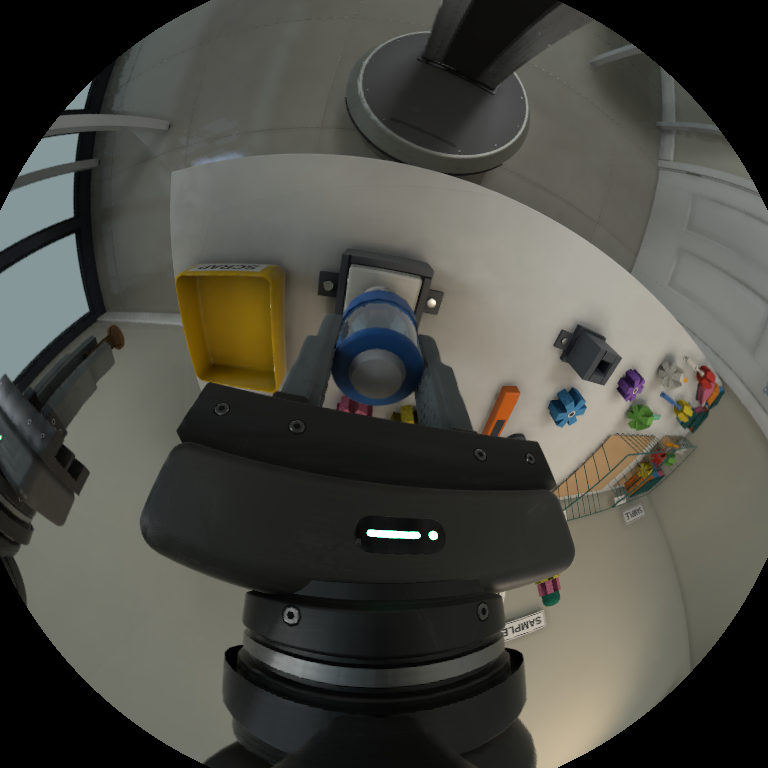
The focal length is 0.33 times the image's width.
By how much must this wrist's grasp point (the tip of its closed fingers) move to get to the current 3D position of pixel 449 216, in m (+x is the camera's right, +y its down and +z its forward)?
(0.059, -0.115, 0.029)

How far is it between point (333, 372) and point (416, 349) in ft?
0.137

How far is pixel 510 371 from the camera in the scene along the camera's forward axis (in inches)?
11.16

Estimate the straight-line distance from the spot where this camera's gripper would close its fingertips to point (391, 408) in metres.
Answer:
0.180

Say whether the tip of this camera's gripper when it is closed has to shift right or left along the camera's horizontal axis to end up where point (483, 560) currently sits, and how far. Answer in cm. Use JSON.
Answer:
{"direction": "right", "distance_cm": 2.5}

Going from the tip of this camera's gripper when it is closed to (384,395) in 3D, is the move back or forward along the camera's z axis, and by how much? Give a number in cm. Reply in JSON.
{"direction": "back", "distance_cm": 2.6}

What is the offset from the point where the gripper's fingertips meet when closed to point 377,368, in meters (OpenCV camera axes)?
(0.001, 0.020, -0.037)

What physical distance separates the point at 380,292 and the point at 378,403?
66mm

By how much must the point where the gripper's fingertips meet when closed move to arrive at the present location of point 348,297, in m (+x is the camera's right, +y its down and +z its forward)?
(-0.024, -0.040, 0.038)

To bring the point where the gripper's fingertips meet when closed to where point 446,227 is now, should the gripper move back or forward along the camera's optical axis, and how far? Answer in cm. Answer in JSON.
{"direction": "forward", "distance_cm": 3.5}

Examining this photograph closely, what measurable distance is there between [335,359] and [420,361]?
4.0 centimetres

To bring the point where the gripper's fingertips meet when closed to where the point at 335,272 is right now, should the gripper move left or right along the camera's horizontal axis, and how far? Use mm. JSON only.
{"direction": "left", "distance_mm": 40}

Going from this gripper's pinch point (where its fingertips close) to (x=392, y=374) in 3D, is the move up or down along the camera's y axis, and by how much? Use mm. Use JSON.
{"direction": "down", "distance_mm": 23}

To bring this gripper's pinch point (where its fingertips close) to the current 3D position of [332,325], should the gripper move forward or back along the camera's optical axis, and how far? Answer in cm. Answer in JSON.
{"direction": "back", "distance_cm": 2.4}

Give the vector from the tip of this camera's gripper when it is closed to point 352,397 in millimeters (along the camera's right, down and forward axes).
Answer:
(-13, 34, -17)

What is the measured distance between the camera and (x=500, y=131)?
1.278 feet

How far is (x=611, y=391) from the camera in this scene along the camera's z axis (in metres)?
0.308

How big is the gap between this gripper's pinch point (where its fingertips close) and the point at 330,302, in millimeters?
107

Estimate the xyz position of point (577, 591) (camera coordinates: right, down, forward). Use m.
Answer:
(0.502, 0.539, 0.359)

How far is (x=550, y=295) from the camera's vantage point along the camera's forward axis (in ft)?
0.719
